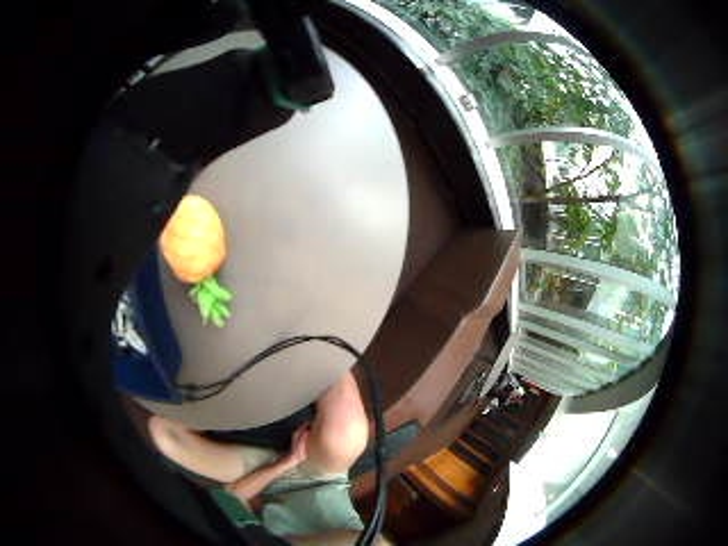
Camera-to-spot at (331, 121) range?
24 cm
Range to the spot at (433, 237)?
112 cm
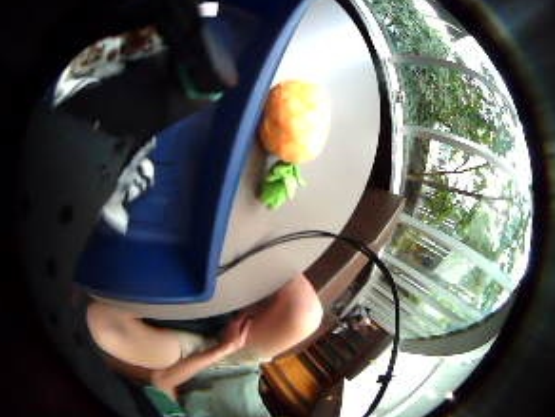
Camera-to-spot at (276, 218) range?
26 cm
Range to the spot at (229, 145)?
10 cm
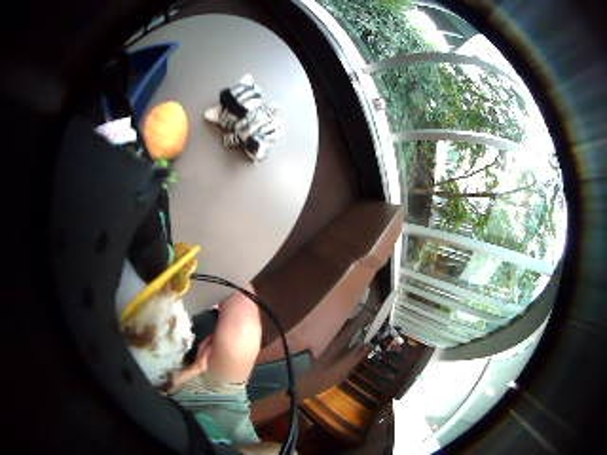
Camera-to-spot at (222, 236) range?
29 cm
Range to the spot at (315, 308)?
63 cm
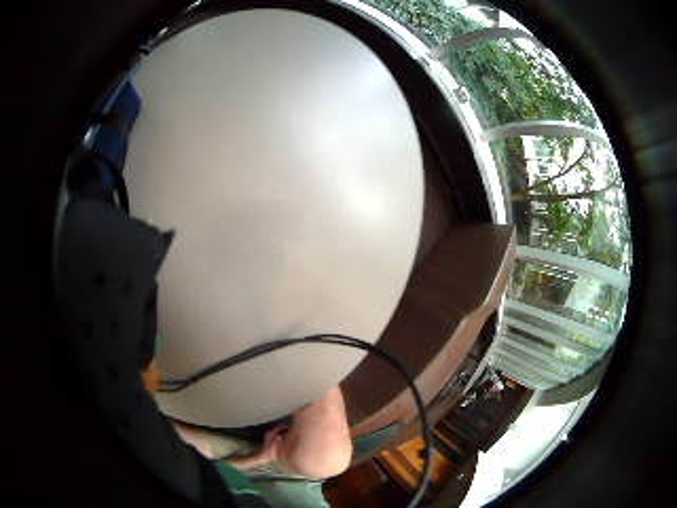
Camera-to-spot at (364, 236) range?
21 cm
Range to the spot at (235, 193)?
14 cm
